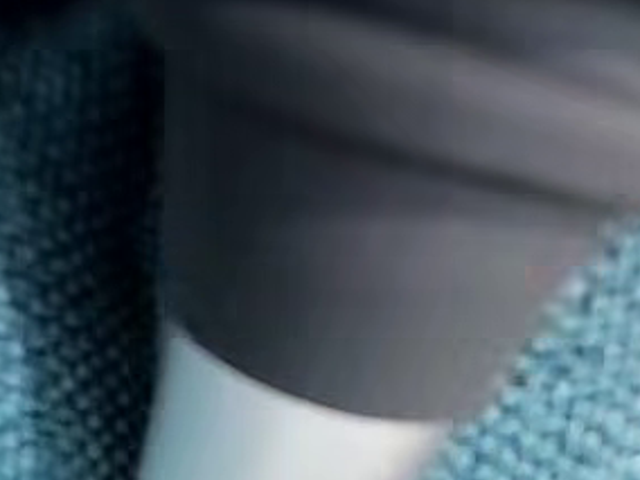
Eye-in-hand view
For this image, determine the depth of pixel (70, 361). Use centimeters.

Roughly 7.5 cm.

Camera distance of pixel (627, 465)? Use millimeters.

Depth: 78 mm.

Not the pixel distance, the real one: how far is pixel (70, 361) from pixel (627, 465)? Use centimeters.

Around 6.0 cm, point to point.

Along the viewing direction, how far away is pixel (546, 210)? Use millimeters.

Somewhere near 62 mm.

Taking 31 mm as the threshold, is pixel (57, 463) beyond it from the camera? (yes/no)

Yes

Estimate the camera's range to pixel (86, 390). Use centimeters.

It's 7.6 cm away.

